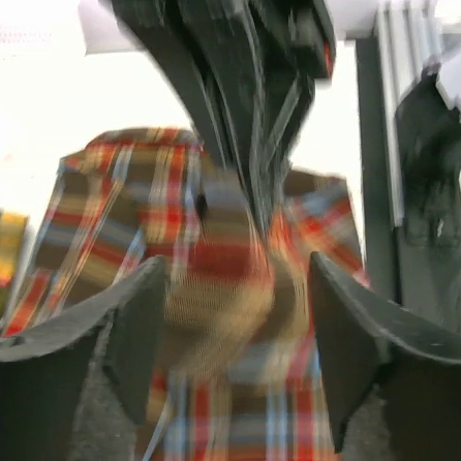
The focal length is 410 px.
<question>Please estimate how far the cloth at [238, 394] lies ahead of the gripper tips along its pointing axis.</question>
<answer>0.048m</answer>
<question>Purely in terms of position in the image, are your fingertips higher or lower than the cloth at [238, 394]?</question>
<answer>higher</answer>
